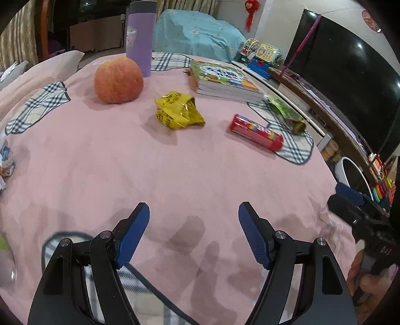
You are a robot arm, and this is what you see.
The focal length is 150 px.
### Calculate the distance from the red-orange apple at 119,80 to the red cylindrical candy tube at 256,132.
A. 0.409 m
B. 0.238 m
B.

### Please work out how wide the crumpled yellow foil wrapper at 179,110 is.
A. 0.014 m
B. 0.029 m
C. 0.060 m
C.

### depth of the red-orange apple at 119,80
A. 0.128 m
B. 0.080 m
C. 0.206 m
C.

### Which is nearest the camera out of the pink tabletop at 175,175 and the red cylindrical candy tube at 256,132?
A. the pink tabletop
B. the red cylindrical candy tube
A.

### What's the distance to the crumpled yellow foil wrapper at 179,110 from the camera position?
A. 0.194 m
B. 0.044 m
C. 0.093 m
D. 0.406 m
A.

